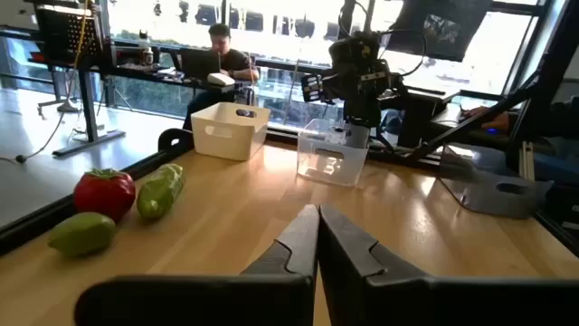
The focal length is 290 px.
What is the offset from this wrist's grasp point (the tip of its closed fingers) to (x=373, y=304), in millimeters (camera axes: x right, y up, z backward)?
(4, -5, 59)

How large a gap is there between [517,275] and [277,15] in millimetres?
3121

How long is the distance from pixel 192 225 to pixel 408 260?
292 mm

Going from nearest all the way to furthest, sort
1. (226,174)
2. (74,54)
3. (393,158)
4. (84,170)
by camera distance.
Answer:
(226,174), (393,158), (74,54), (84,170)

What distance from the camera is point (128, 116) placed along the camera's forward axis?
358.0 centimetres

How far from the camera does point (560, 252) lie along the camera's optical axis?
452mm

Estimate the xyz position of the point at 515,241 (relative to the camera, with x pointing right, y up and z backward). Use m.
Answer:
(0.356, -0.121, -0.463)

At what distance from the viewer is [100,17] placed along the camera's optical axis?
6.449ft

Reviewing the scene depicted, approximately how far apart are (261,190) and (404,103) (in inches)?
26.97

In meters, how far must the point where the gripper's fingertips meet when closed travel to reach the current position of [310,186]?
0.442

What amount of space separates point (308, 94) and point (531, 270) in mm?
464

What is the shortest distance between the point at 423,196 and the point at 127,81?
3.890 meters

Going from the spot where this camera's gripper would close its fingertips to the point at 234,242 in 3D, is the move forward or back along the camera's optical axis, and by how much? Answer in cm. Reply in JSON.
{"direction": "forward", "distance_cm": 26.7}

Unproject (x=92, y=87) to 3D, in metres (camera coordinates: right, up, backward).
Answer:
(-1.774, 0.697, -2.583)

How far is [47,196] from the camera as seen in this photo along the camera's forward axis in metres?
1.844

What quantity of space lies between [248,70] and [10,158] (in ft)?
6.380

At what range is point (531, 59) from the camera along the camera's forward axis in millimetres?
2795

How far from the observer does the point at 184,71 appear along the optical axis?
2.299 m

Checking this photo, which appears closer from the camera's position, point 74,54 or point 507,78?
point 74,54

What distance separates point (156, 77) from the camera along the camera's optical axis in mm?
2029

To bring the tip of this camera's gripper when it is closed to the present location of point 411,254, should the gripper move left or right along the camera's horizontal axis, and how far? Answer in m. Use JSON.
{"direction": "right", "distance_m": 0.152}

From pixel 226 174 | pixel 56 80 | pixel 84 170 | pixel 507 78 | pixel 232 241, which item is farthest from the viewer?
pixel 56 80

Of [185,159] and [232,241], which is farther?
[185,159]

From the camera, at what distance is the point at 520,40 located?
2.795 m

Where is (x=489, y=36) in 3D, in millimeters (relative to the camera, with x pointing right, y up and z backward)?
(1932, 1260, -2831)

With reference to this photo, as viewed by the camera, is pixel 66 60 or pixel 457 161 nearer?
pixel 457 161

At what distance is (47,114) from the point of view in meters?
3.205
